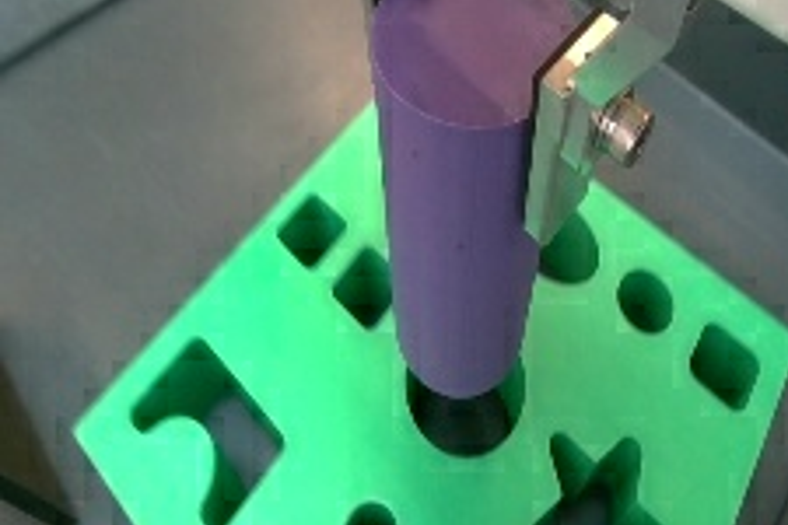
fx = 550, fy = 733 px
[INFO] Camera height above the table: 271 millimetres
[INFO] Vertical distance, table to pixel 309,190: 50 millimetres
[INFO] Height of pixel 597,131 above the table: 193 millimetres
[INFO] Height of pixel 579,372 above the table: 50 millimetres
